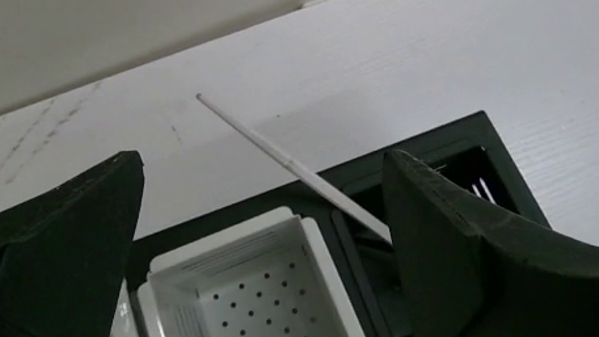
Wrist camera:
1. Want to know: the white caddy near <249, 328> or the black caddy near <472, 158>, nearer the gripper tips?
The black caddy.
